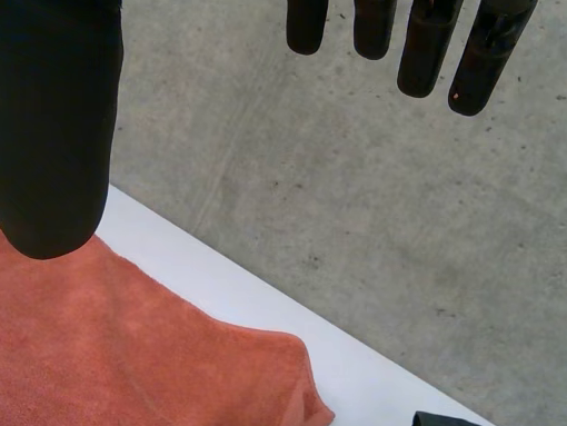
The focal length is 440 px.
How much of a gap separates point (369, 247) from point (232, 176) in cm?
25.1

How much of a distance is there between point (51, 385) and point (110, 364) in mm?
55

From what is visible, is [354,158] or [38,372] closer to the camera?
[38,372]

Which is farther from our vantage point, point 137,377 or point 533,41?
point 533,41

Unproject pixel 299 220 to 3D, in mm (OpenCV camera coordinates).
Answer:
(26, 12, 703)

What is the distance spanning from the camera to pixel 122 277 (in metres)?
0.54

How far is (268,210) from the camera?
717 millimetres

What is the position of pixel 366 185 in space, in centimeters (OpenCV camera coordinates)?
(12.6, -4.2, 66.1)

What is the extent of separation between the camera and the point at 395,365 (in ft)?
2.20

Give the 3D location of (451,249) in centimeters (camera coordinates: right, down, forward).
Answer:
(24.5, 5.3, 63.3)

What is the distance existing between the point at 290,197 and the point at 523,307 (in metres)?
0.37

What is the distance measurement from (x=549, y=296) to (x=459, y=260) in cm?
12.6

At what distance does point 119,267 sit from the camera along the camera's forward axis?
55.9 centimetres

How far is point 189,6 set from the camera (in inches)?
28.23

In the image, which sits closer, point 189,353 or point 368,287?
point 189,353

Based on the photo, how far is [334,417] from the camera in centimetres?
47.7

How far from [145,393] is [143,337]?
7.5cm

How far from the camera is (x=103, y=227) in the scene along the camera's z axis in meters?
0.64

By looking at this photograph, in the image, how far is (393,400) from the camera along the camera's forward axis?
573 millimetres

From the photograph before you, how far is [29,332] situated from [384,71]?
21.33 inches

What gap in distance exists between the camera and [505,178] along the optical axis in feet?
1.96
